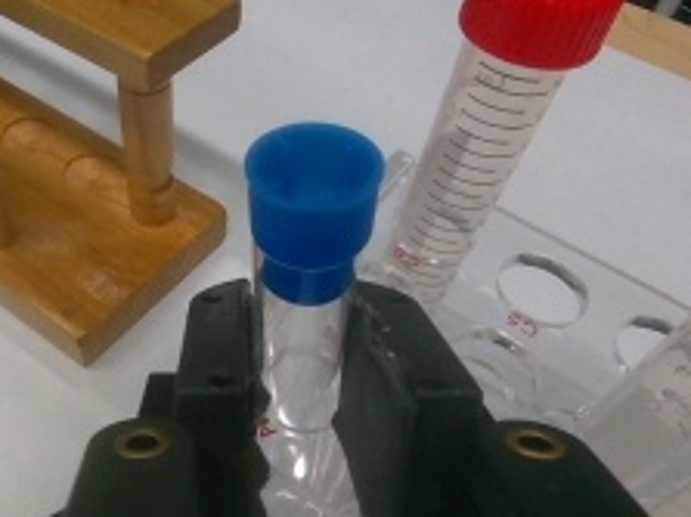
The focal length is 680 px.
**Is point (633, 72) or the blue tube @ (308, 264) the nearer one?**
the blue tube @ (308, 264)

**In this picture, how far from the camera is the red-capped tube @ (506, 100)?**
11.2 centimeters

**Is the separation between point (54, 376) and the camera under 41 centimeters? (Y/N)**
Y

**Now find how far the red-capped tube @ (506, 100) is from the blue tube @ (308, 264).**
5.7 centimeters

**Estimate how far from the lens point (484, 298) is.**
13.6 centimeters

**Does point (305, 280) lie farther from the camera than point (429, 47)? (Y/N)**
N

